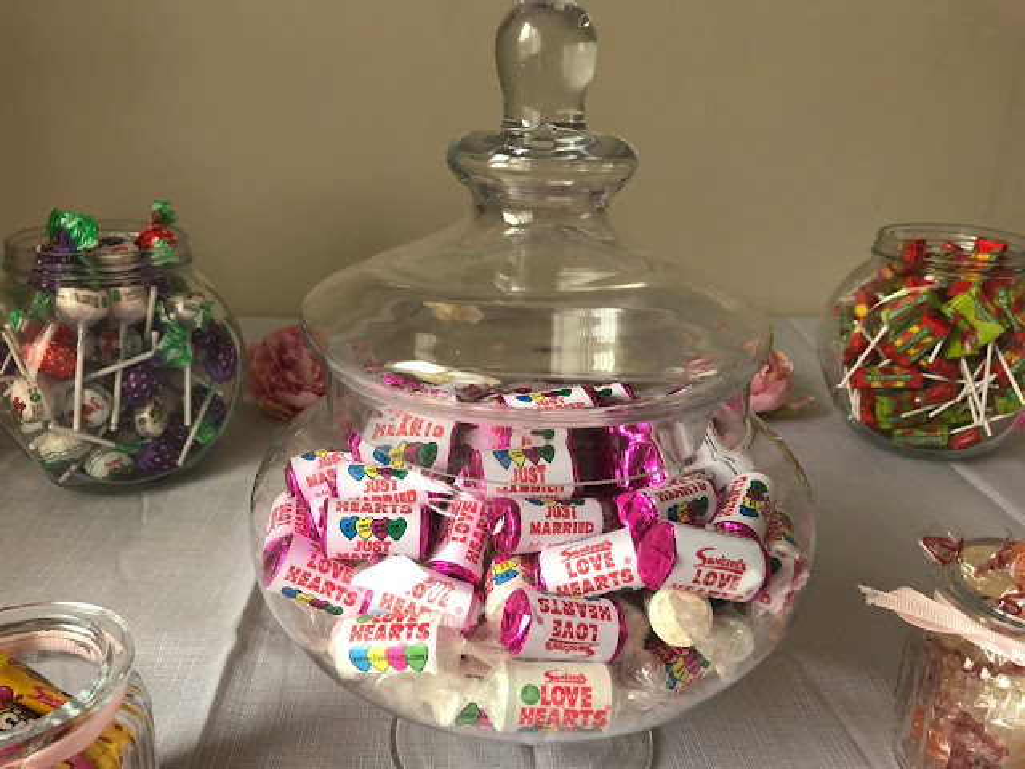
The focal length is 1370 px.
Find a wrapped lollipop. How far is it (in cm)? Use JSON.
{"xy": [125, 318], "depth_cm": 68.1}
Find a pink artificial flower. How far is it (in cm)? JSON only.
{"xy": [285, 372], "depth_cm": 78.7}
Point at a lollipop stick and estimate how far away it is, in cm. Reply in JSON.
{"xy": [119, 378], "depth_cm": 68.1}
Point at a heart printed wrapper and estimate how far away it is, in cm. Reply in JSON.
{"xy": [393, 644], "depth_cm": 49.7}
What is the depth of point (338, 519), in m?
0.52
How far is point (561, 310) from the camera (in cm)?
53.6
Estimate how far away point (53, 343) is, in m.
0.67
